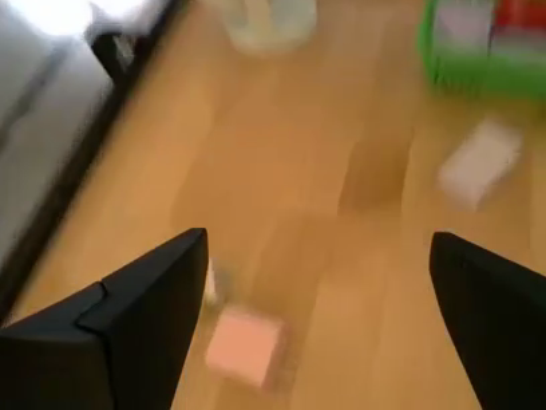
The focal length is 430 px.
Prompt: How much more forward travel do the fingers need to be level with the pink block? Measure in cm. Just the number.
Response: 13.1

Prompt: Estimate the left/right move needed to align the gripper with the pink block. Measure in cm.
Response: left: 3.2

